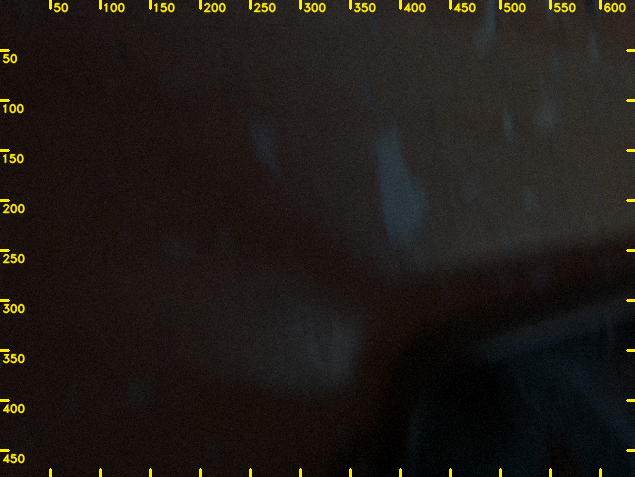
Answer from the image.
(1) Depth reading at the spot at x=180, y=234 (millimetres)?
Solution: 78
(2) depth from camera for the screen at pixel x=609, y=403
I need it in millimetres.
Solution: 103
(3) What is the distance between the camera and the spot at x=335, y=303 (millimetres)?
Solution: 90
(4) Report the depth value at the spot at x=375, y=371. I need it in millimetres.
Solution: 98
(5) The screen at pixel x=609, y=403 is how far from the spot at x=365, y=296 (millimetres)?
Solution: 64
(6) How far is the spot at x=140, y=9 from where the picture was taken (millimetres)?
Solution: 68
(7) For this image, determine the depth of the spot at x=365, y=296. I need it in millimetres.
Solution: 92
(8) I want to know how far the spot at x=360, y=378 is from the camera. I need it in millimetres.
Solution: 97
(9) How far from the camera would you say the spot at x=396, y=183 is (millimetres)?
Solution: 87
